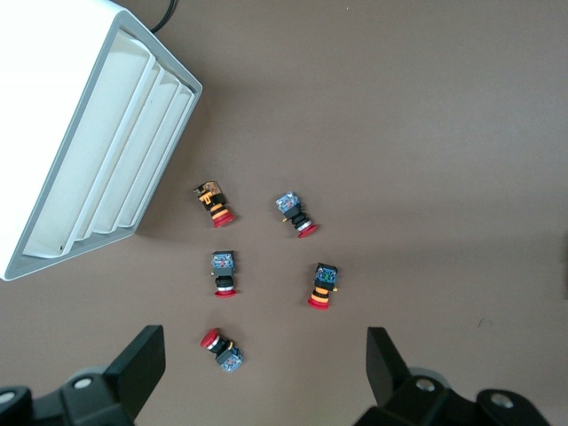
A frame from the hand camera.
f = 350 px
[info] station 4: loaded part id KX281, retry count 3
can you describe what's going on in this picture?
five small parts with bright red ends are scattered on a plain brownish-grey surface. a white plastic box-like thing with slats on its side sits at the upper left, with a bit of black cable behind it. two black gripper fingers poke in from the bottom corners.
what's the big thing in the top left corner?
it's a white plastic box-like object with a grey rim and slats along one side.
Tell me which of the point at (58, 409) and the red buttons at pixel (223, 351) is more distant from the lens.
the red buttons at pixel (223, 351)
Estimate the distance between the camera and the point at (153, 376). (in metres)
approx. 0.142 metres
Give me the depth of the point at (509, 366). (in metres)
approx. 0.639 metres
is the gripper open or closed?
open, fingers apart
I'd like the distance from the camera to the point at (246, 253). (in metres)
approx. 0.618 metres
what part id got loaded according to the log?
the loaded part id was KX281.
